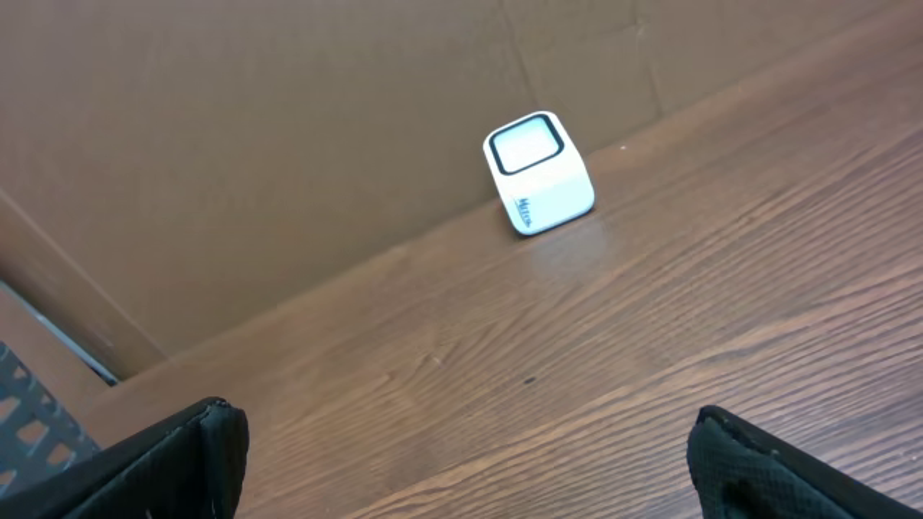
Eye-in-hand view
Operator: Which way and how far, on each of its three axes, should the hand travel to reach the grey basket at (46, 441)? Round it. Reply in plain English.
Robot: Measured from the fingertips in the gripper frame, the grey basket at (46, 441) lies 24 centimeters left, 14 centimeters down and 12 centimeters forward.
